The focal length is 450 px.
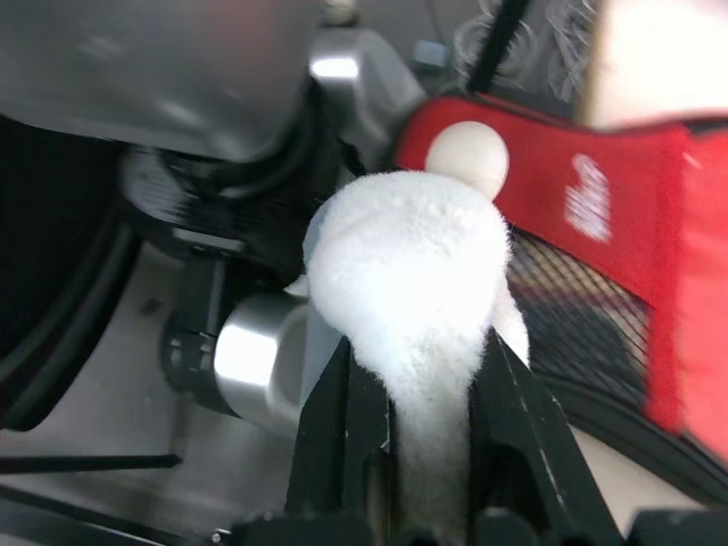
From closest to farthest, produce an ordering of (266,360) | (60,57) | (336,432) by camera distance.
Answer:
(336,432) < (60,57) < (266,360)

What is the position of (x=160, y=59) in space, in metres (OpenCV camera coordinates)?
(-0.075, -0.081, 0.169)

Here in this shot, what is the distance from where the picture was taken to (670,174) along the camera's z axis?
0.579 feet

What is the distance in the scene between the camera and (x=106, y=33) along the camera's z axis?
0.158 metres

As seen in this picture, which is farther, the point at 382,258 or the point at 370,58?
the point at 370,58

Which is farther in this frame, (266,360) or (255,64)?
(266,360)

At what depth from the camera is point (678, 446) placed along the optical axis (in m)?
0.159

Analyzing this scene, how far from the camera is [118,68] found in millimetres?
169

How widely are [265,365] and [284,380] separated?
0.60 inches

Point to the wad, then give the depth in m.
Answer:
[408, 261], 0.074 m

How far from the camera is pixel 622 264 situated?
167mm

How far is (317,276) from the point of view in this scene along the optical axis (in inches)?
3.05

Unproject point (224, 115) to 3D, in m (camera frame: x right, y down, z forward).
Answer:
(-0.058, -0.069, 0.196)

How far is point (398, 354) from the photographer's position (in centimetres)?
7.1

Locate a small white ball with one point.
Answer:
(468,154)

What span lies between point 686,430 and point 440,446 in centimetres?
14.3

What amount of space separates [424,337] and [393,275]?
1.1 cm

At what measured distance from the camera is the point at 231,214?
0.950 feet

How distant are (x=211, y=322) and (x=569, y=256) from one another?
0.724ft
